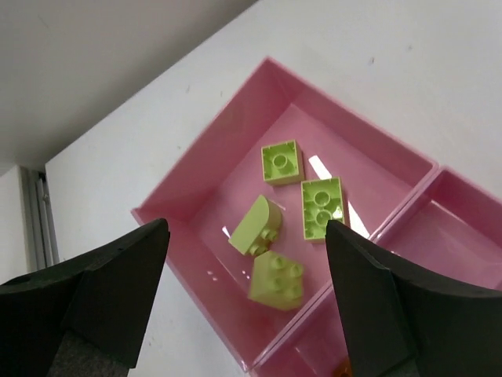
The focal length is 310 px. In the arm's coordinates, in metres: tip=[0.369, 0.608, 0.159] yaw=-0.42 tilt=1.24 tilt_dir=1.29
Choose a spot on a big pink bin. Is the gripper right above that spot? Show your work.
Big pink bin: pixel (213, 184)
Spot straight below the gripper: (305, 255)
Offset right in the image ≈ -0.084 m
Offset up in the image ≈ 0.068 m
Image right, in the arm's axes = (cos(yaw), sin(yaw)) = (cos(-0.42), sin(-0.42)) = (0.913, -0.408)
Image up, in the arm's axes = (-sin(yaw), cos(yaw)) = (0.408, 0.913)
Move = offset right × image right + offset up × image up = -0.084 × (0.913, -0.408) + 0.068 × (0.408, 0.913) = (-0.049, 0.096) m
Target = tip + move = (0.369, 0.608) + (-0.049, 0.096) = (0.320, 0.704) m
Length of the move = √((-0.049)² + 0.096²) = 0.108 m
Lined up (within 0.02 m)? 0.108 ≥ 0.02, so no
